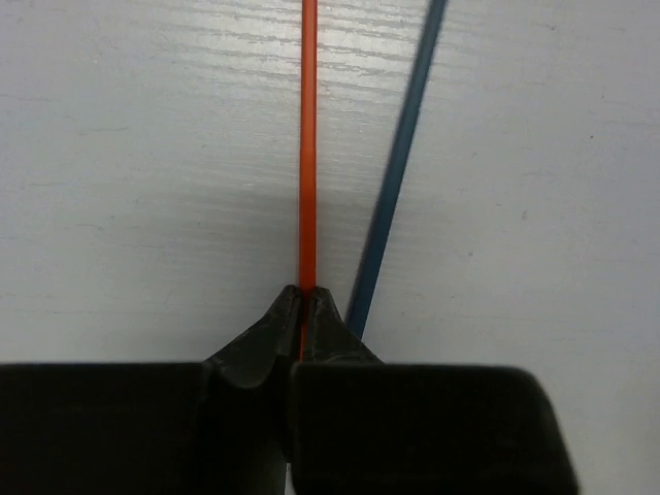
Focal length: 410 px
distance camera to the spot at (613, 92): 13.2 centimetres
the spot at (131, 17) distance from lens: 12.2 centimetres
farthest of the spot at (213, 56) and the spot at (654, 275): the spot at (654, 275)
